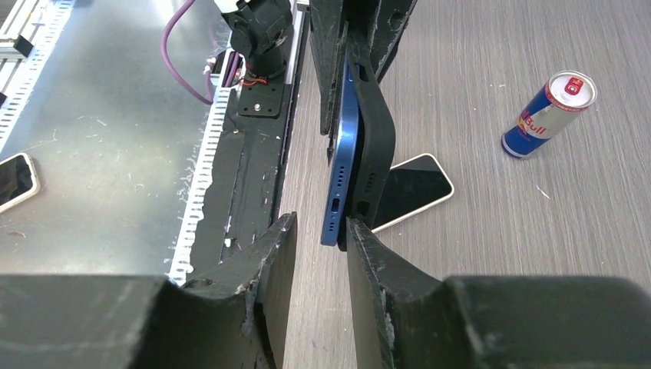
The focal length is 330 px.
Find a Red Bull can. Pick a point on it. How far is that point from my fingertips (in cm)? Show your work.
Where the fingertips would meet: at (320, 223), depth ~ 14.9 cm
Red Bull can: at (566, 96), depth ~ 37.4 cm
Ahead = object depth - fingertip depth = 37.4 - 14.9 = 22.5 cm
Right of the fingertips ~ 27.5 cm
Down from the fingertips ~ -11.8 cm
Distance = sqrt(ahead**2 + right**2 + down**2) = sqrt(22.5**2 + 27.5**2 + (-11.8)**2) = 37.4 cm
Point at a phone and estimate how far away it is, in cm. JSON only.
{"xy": [419, 187], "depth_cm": 47.3}
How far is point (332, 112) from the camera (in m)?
0.22
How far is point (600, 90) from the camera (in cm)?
52.7
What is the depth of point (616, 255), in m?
0.43
